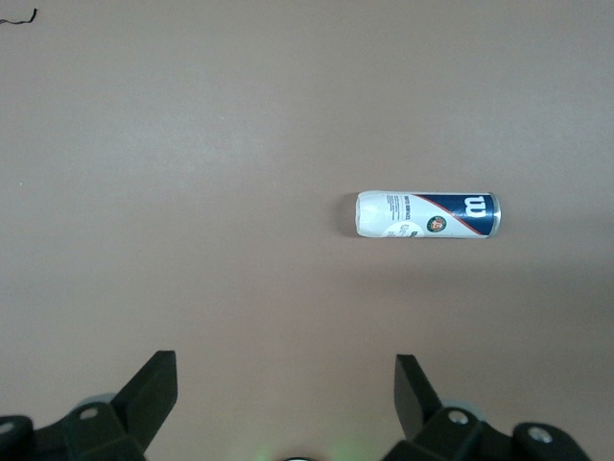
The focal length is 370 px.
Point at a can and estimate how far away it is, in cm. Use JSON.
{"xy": [387, 213], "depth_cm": 56.7}
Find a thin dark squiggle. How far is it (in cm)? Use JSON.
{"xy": [31, 19], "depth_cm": 59.8}
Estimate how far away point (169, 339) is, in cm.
67.8
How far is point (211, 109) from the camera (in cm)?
61.6
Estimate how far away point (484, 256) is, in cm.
65.2
